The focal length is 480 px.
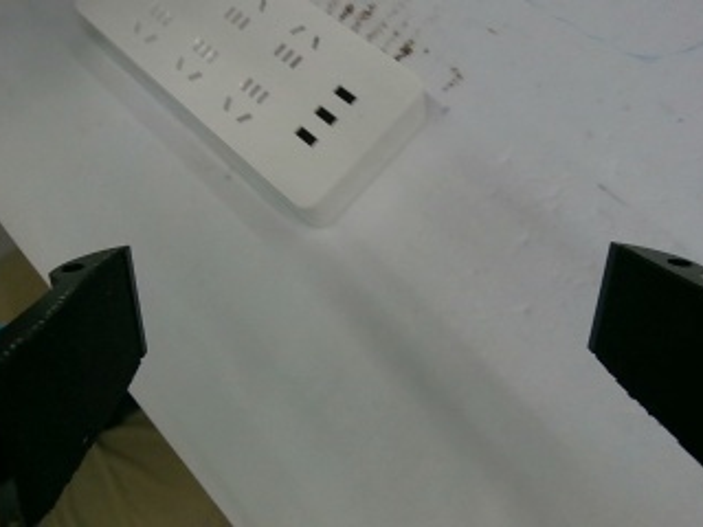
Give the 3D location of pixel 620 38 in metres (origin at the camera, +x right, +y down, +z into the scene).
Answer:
(0.134, -0.113, 0.247)

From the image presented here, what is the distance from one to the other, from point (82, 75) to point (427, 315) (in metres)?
0.270

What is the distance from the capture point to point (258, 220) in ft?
0.841

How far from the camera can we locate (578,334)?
21.8 centimetres

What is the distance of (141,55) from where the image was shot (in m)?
0.262

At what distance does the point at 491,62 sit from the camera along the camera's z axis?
256 mm

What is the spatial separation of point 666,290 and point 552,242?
150mm

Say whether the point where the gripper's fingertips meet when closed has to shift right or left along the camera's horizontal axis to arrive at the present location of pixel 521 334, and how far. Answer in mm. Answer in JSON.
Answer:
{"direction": "right", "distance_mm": 76}

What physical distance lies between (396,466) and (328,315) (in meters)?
0.076

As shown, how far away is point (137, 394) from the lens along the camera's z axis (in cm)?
24.4

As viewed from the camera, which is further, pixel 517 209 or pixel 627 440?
pixel 517 209

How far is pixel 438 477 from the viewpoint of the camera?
21.3cm

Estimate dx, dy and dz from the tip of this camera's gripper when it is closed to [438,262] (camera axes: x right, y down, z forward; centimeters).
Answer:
(4.1, -0.7, 12.3)

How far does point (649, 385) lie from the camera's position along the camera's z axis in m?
0.090

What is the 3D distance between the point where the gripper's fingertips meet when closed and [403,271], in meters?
0.127

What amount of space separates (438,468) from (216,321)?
0.129 m

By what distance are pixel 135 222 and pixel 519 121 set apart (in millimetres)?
216

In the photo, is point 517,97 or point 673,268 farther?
point 517,97

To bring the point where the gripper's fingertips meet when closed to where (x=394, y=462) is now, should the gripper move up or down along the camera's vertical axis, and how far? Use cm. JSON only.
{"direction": "down", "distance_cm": 8.3}

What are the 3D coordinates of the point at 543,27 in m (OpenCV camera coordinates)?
(0.100, -0.123, 0.255)

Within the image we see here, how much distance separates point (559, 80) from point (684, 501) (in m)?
0.195

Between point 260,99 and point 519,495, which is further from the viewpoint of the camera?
point 260,99

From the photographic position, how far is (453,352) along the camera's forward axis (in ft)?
0.736

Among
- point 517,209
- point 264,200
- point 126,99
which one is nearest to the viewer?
point 517,209

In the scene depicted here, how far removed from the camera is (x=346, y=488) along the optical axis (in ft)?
0.715

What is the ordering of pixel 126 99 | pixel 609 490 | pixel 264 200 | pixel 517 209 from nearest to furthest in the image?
pixel 609 490
pixel 517 209
pixel 264 200
pixel 126 99

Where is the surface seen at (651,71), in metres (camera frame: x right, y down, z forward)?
(0.145, -0.093, 0.241)
